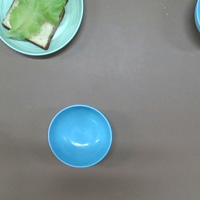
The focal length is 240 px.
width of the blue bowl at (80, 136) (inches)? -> 5.4 inches.
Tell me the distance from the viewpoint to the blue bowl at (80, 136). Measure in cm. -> 53.8 centimeters.
